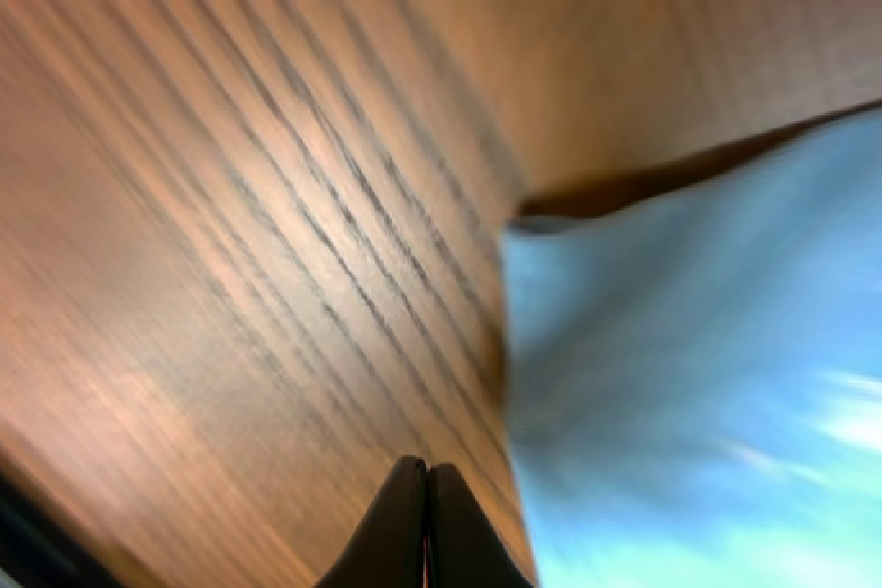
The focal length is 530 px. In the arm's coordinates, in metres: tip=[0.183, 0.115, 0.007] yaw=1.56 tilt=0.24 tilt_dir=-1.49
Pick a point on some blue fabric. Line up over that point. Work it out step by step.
Blue fabric: at (728, 418)
Where the gripper would land: (446, 418)
Error right in the picture ≈ 0.052 m
Error up in the picture ≈ 0.011 m
Picture right, in the arm's axes = (cos(yaw), sin(yaw)) = (cos(1.56), sin(1.56)) = (0.011, 1.000)
Picture up, in the arm's axes = (-sin(yaw), cos(yaw)) = (-1.000, 0.011)
Move = error right × picture right + error up × picture up = 0.052 × (0.011, 1.000) + 0.011 × (-1.000, 0.011) = (-0.010, 0.052) m
New position = tip + move = (0.183, 0.115) + (-0.010, 0.052) = (0.173, 0.167) m
Distance to move = √((-0.010)² + 0.052²) = 0.053 m
Lined up to begin with (within 0.02 m)? 0.053 ≥ 0.02, so no
